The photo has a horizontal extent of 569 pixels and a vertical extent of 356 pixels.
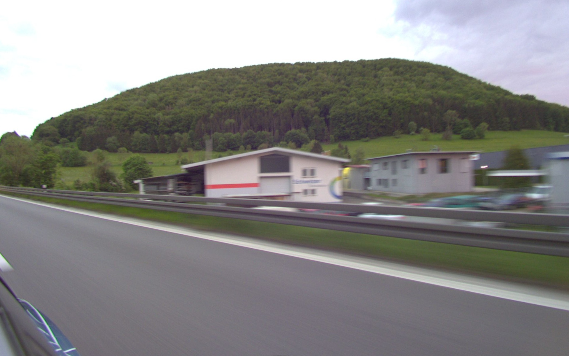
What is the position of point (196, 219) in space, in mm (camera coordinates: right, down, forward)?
(-2819, 1377, 9967)

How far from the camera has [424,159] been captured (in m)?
50.7

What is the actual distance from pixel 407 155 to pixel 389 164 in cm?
631

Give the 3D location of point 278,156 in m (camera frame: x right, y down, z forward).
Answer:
(-0.20, -3.01, 44.75)

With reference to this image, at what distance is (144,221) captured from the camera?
11051 millimetres

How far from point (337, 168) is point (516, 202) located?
72.7 feet

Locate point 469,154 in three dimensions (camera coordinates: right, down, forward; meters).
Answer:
(33.33, -3.92, 52.02)

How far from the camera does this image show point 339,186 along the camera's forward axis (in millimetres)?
46145

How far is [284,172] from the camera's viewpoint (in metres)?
44.9

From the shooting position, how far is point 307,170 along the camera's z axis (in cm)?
4546

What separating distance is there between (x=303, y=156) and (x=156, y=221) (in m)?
35.6

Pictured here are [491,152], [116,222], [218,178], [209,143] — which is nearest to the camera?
[116,222]

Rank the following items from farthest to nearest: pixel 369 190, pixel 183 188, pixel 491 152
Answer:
pixel 491 152, pixel 369 190, pixel 183 188

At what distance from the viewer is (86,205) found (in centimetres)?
1691

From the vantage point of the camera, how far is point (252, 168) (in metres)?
44.0

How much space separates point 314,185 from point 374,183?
24.6 metres

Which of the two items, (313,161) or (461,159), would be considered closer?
(313,161)

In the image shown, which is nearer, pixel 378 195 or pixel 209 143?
pixel 209 143

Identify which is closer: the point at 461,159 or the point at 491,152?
the point at 461,159

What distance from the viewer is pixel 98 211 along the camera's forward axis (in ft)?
49.4

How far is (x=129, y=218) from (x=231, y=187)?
3105 cm

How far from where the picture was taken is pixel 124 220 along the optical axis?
1192cm

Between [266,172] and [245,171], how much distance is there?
3.22 metres
